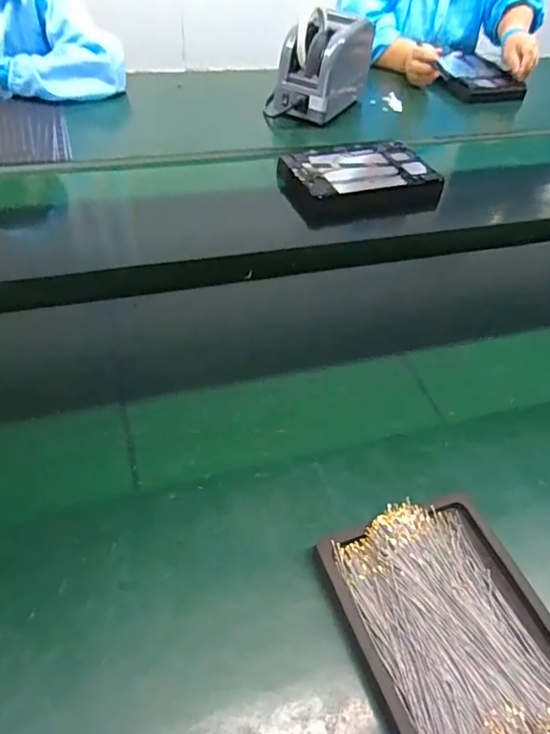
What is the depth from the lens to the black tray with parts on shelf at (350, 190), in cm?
86.0
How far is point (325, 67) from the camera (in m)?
0.90
